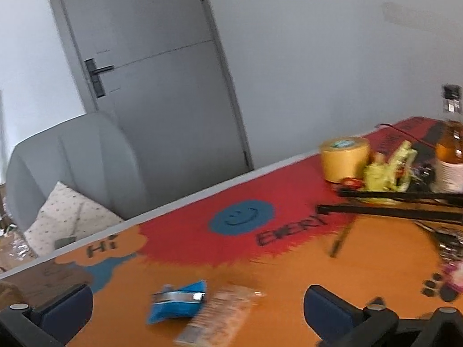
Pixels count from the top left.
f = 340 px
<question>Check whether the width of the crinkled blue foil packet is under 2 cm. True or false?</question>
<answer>false</answer>
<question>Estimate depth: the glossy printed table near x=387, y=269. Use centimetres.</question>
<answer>29.5 cm</answer>
